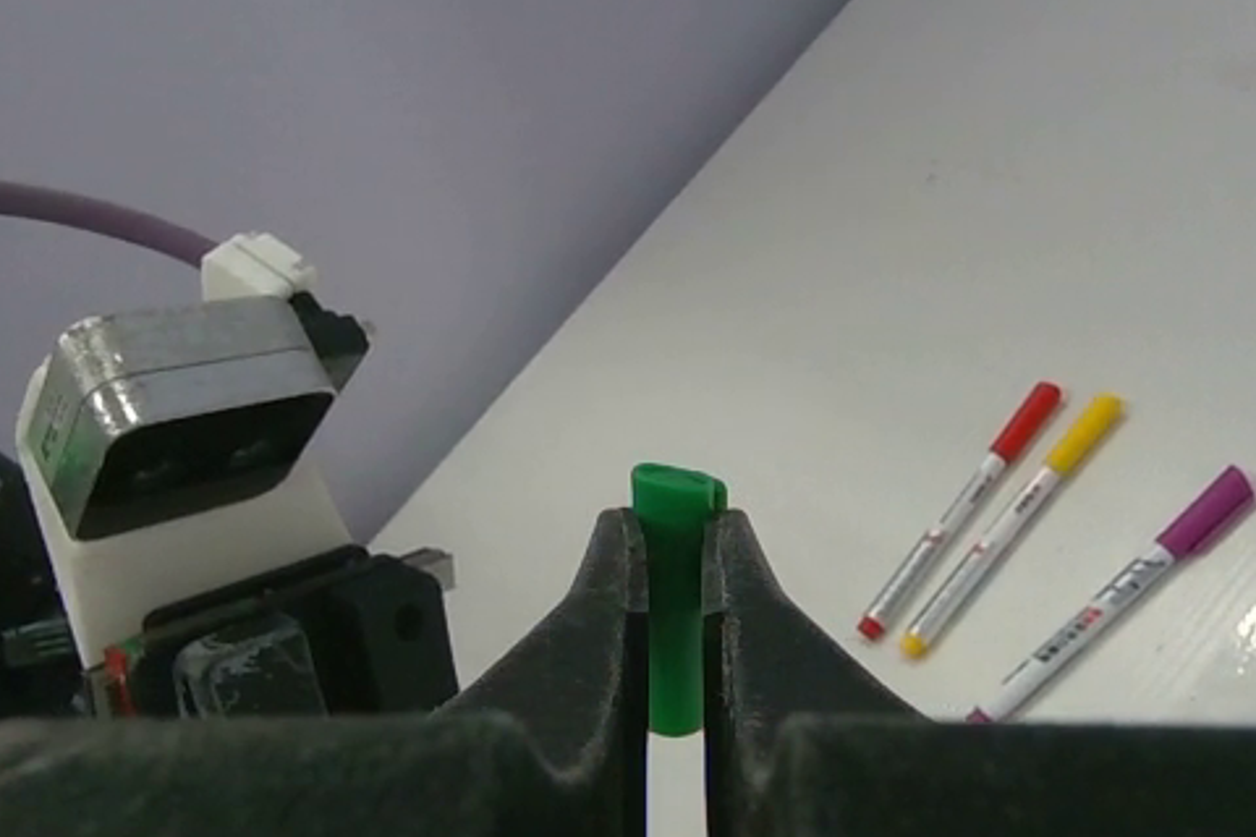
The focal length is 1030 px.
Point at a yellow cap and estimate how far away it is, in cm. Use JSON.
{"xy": [1102, 414], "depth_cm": 43.8}
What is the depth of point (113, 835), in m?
0.03
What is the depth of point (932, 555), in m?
0.45
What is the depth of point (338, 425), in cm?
75.6
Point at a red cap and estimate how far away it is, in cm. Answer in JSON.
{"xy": [1040, 406], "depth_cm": 46.0}
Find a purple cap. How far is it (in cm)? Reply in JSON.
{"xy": [1231, 493], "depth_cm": 38.2}
